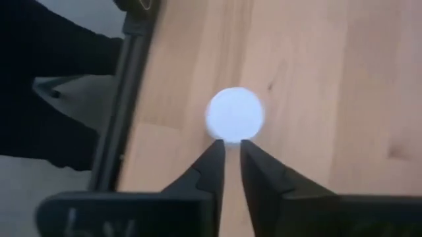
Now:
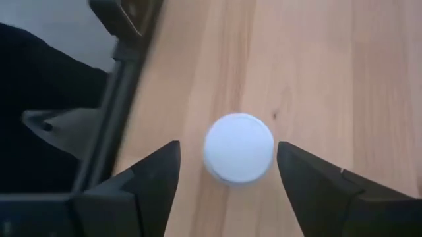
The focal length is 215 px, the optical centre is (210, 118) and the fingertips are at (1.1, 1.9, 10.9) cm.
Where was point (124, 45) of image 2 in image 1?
[133, 20]
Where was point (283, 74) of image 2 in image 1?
[281, 48]
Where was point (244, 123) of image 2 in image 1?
[241, 97]
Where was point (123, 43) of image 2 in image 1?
[132, 18]
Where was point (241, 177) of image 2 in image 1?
[236, 139]
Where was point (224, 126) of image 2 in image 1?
[225, 99]
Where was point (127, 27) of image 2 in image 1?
[136, 2]
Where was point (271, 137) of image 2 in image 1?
[262, 111]
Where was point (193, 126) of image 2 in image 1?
[197, 97]
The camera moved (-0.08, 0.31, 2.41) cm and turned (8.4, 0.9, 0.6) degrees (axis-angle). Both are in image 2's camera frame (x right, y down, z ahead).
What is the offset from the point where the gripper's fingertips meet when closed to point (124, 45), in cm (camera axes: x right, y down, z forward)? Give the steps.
Same point in image 1: (133, 20)
Lens distortion: small
Corrected for the turn = (133, 20) rotated by (-8.4, -0.9, -0.6) degrees = (133, 56)
Parallax in y = 56 - 45 = 11 px
Pixels from centre = 56 - 118 = -62 px
Depth = (focal length * move down - pixels from centre * move ahead) / parallax = (215 * 0.31 - (-62) * 2.41) / 11 = (66.65 - (-149.42)) / 11 = 216.07 / 11 = 19.6 cm
Right of the camera ≈ -8.0 cm
Down from the camera ≈ -6.8 cm
From the fingertips = (right, down, depth) - fingertips = (-8.0, -6.8, 19.6) - (1.1, 1.9, 10.9) = (-9.1, -8.7, 8.7) cm
Between the fingers? no
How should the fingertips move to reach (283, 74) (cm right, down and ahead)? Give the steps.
Same point in image 1: (281, 48)
Lens distortion: small
Corrected for the turn = (281, 48) rotated by (-8.4, -0.9, -0.6) degrees = (274, 81)
Parallax in x = 274 - 283 = -9 px, too small to triangulate
Depth ≈ 19.4 cm
Right of the camera = (x - centre x) * depth / focal length = (283 - 210) * 19.4 / 215 = 6.6 cm
Down from the camera = (y - centre y) * depth / focal length = (74 - 118) * 19.4 / 215 = -4.0 cm
From the fingertips = (right, down, depth) - fingertips = (6.6, -4.0, 19.4) - (1.1, 1.9, 10.9) = (5.5, -5.9, 8.5) cm
Between the fingers? no
